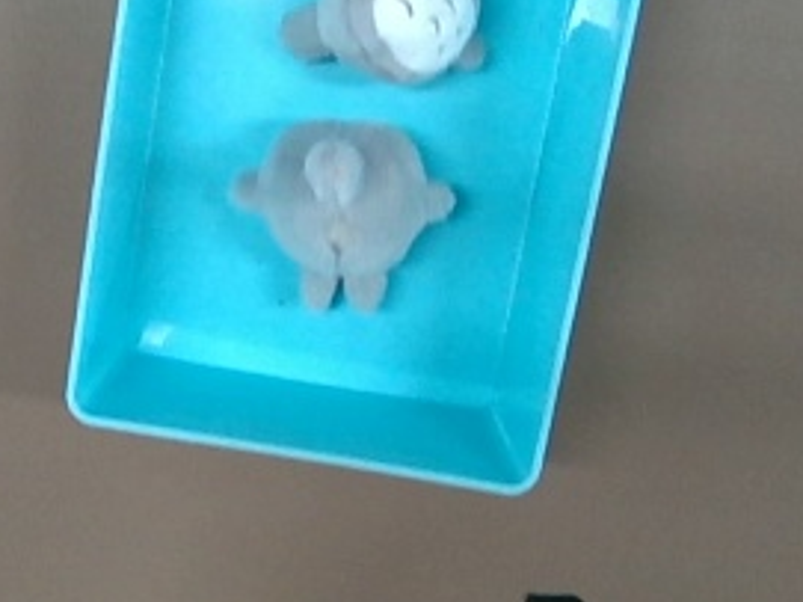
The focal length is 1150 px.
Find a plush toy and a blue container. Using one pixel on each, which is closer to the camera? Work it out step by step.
Plush toy: pixel (348, 197), depth ≈ 57.5 cm
Blue container: pixel (197, 333), depth ≈ 67.8 cm
Comparison: 57.5 < 67.8
Closer to the camera: plush toy
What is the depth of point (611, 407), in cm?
67.4
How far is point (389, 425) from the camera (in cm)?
63.5
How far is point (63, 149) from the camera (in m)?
0.66
